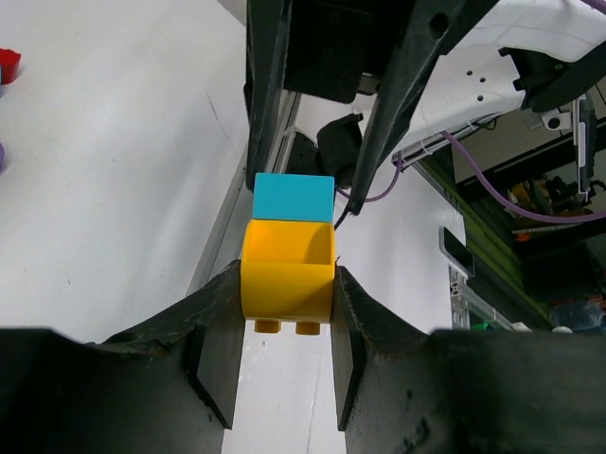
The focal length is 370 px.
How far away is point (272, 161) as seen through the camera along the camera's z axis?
2.031ft

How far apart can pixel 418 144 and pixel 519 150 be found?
3.046 metres

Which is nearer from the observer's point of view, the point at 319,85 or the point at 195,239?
the point at 319,85

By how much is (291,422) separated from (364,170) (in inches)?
15.51

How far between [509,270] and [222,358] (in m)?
4.371

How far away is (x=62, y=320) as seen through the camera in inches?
12.99

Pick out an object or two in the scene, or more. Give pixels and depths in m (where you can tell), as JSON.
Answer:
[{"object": "yellow brick", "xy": [286, 268], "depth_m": 0.126}, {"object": "red brick", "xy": [8, 64]}]

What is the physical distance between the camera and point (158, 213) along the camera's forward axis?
43.1cm

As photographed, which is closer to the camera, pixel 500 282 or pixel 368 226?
pixel 368 226

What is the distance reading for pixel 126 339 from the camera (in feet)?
0.236

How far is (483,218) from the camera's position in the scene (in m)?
3.884

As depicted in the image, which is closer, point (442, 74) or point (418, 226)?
point (442, 74)

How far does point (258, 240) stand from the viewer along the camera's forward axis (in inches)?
5.43

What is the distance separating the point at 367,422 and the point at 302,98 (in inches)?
27.66

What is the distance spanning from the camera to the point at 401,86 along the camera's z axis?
0.148 m

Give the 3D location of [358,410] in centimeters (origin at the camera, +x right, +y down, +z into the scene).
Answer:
(1.2, 3.8, 7.8)

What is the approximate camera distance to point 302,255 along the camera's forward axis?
0.442 feet

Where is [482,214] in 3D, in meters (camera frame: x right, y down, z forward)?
(1.901, -0.171, 3.921)
